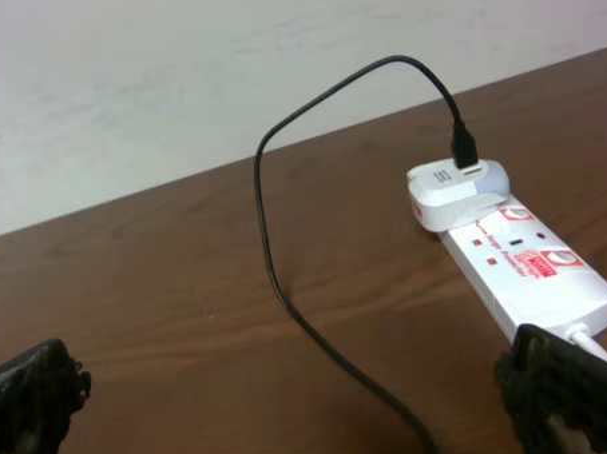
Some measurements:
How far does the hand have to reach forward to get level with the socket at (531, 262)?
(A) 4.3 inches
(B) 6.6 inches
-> (B) 6.6 inches
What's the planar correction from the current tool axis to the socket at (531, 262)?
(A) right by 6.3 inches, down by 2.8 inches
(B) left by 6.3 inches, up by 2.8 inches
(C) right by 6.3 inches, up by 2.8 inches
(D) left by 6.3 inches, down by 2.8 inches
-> (A) right by 6.3 inches, down by 2.8 inches
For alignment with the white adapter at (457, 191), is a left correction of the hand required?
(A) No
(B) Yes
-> (A) No
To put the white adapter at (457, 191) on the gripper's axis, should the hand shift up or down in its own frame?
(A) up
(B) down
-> (B) down
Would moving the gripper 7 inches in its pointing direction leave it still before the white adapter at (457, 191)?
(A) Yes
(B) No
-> (A) Yes
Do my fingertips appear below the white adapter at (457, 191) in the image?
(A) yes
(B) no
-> (A) yes
